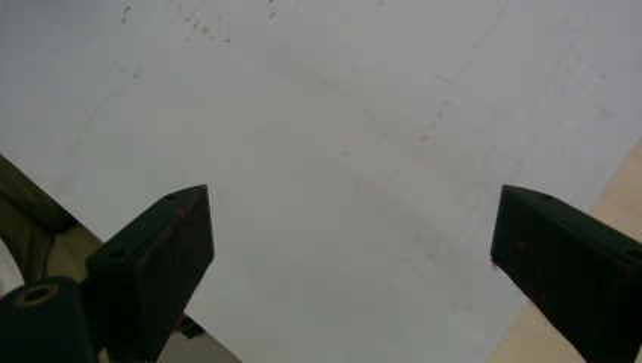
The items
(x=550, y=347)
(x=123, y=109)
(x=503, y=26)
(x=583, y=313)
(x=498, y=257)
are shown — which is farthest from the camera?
(x=123, y=109)

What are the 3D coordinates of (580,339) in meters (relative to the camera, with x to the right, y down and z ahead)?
(0.053, 0.032, 0.066)

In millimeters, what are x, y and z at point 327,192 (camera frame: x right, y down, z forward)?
(6, 7, 237)

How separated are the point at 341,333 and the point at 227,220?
0.114 metres

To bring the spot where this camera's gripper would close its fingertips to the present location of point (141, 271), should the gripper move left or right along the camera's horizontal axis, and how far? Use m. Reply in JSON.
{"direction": "left", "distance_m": 0.043}

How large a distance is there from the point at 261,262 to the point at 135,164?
0.128m

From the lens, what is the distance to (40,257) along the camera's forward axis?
389 millimetres

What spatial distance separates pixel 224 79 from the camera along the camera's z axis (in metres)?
0.259

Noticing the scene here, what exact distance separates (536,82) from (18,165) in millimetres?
407

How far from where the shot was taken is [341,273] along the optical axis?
0.229m

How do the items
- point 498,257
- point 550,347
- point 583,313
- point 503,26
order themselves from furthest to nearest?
point 503,26
point 550,347
point 498,257
point 583,313

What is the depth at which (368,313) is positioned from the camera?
0.223 metres

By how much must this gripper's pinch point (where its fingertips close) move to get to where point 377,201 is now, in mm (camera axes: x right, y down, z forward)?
(32, 5, 119)

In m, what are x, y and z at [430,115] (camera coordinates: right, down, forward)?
(0.080, -0.048, 0.235)

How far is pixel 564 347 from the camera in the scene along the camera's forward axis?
0.682 ft

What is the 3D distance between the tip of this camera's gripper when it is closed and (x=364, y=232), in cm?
12.3

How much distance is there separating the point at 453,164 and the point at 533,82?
0.265ft

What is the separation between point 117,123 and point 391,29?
0.229 m

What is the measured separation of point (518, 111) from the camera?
22.7cm

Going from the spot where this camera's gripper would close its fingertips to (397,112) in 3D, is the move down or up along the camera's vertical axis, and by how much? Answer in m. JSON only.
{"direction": "up", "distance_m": 0.059}

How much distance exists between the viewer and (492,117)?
229 mm

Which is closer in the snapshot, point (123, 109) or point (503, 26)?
point (503, 26)

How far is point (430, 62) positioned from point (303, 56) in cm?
9.5

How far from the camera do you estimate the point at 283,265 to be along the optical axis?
234 millimetres

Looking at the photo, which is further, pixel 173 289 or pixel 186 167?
pixel 186 167

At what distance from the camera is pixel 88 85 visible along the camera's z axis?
0.273 meters
